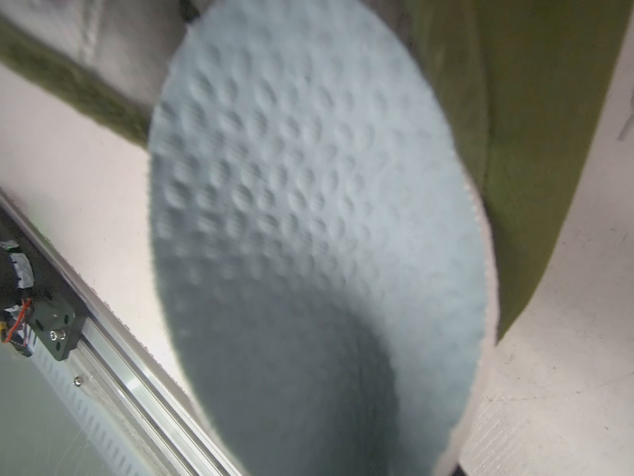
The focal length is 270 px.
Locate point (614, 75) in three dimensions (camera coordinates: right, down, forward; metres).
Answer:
(0.130, -0.066, 0.112)

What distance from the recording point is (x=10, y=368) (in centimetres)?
31.8

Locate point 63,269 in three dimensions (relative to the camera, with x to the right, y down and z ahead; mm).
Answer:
(-245, 29, 267)

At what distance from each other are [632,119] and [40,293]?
17.74 inches

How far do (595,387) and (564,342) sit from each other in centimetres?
2.3

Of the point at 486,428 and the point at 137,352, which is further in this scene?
the point at 137,352

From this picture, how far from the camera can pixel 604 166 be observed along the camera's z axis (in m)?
0.115

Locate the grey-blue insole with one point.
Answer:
(309, 246)

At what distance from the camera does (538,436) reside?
5.07 inches

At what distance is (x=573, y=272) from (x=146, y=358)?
0.309 metres

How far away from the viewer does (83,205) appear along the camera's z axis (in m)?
0.256

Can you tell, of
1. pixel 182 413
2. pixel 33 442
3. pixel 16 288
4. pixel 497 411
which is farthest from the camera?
pixel 33 442

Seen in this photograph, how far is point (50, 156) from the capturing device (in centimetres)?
26.9

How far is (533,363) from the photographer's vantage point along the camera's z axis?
129 mm

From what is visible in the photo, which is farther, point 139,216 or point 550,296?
point 139,216

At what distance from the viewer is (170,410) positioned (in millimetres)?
232

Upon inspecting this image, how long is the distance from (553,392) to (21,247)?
449mm

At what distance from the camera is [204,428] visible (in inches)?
8.68
